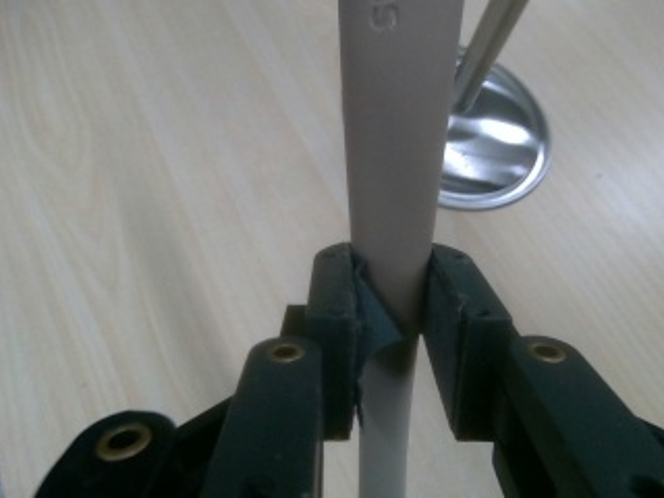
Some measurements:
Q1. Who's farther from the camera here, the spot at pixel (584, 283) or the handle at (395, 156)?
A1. spot at pixel (584, 283)

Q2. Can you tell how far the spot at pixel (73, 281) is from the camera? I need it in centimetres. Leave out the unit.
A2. 22.7

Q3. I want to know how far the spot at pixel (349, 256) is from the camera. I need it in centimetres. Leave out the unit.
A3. 9.5

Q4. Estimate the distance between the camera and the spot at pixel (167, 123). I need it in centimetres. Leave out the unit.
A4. 27.4

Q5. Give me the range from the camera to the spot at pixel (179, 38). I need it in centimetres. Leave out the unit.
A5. 30.5

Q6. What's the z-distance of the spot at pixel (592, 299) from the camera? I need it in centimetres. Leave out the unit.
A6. 26.1

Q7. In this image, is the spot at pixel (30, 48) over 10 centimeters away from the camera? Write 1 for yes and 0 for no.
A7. 1

